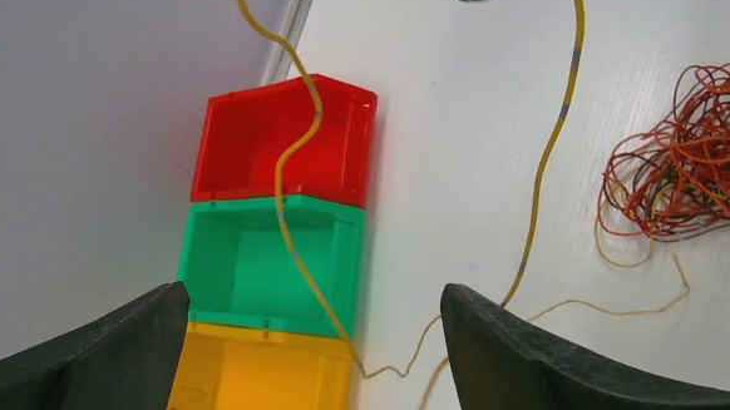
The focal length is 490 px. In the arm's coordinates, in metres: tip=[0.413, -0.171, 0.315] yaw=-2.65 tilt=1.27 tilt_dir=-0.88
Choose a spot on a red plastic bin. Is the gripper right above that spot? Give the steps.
Red plastic bin: pixel (251, 124)
Spot straight below the gripper: (523, 357)
Offset right in the image ≈ -0.258 m
Offset up in the image ≈ 0.270 m
Image right, in the arm's axes = (cos(yaw), sin(yaw)) = (cos(-2.65), sin(-2.65)) = (-0.882, -0.472)
Image up, in the arm's axes = (-sin(yaw), cos(yaw)) = (0.472, -0.882)
Move = offset right · image right + offset up · image up = -0.258 · (-0.882, -0.472) + 0.270 · (0.472, -0.882) = (0.355, -0.116) m
Target = tip + move = (0.413, -0.171) + (0.355, -0.116) = (0.768, -0.287) m
Distance to move = √(0.355² + (-0.116)²) = 0.373 m
Lined up (within 0.02 m)? 0.373 ≥ 0.02, so no
